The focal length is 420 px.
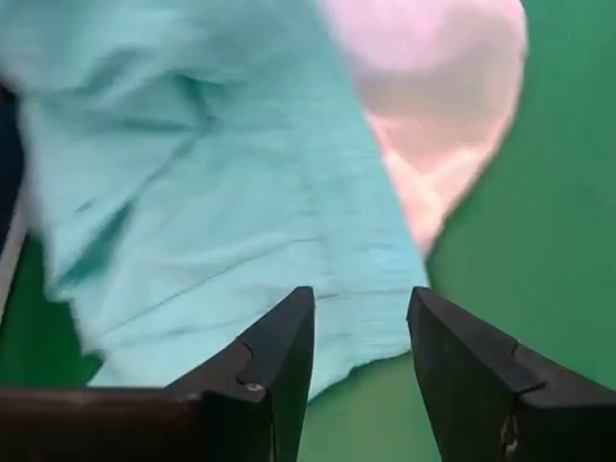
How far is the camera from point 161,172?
0.272 m

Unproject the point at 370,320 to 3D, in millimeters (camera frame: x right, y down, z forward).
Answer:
(32, 46, 215)

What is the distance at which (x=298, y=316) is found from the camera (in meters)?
0.085

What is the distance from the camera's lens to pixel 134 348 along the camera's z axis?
0.238 meters

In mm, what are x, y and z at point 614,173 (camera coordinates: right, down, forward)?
(163, -30, 217)

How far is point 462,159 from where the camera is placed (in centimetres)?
24.8

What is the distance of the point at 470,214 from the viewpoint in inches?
9.41

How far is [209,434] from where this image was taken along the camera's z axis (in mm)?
37

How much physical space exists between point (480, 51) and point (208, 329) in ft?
0.788

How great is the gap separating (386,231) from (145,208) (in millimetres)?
152

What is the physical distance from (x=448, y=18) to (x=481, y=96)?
6.2 cm

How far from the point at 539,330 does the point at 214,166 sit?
0.207 m

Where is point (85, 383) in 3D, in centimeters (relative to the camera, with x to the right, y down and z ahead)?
(-16.6, 11.3, 30.7)

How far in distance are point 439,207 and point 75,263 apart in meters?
0.229

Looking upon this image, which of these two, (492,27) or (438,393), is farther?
(492,27)

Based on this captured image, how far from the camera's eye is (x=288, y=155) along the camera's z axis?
25.5cm

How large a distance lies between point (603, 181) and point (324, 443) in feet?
0.680

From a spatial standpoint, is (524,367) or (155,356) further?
(155,356)

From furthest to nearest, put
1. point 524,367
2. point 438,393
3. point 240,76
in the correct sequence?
point 240,76 > point 438,393 > point 524,367

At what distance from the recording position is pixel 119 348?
240 mm

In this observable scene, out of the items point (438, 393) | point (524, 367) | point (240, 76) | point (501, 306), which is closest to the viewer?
point (524, 367)

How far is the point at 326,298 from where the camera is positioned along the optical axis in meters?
0.222
